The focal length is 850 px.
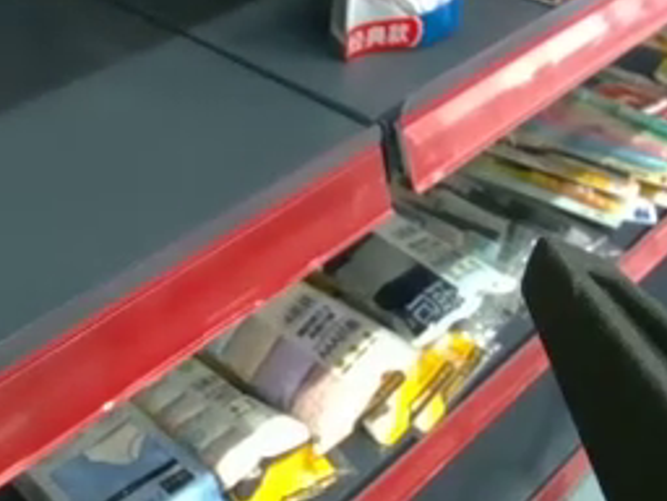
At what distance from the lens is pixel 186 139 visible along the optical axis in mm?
426

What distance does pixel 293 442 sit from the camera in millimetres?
775

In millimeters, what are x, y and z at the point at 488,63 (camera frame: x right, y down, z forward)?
(82, -103, 515)

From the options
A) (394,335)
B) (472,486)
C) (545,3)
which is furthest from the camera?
(472,486)

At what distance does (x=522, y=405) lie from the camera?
1389 millimetres

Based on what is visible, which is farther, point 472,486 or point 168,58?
point 472,486

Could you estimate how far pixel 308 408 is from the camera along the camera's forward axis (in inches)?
31.12

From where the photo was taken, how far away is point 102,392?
1.113ft

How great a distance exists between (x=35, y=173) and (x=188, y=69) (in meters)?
0.129

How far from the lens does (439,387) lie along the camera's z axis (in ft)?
2.776

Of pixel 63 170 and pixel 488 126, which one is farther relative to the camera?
pixel 488 126

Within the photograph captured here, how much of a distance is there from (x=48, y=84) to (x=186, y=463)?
0.382 meters

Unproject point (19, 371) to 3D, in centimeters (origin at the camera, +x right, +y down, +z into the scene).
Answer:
(-11.8, 4.6, 30.7)

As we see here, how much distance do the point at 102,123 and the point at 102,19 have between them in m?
0.129

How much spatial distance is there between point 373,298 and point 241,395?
0.159 metres

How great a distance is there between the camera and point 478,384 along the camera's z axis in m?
0.890

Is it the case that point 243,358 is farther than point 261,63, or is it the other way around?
point 243,358

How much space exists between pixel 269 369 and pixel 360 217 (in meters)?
0.404

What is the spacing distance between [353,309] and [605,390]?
0.725 metres

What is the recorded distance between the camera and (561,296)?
14.3 centimetres

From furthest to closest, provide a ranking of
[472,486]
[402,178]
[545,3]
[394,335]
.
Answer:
[472,486] > [394,335] > [545,3] > [402,178]

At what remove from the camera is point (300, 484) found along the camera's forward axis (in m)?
0.773

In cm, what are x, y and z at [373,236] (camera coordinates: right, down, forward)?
(3.6, -1.3, 89.6)
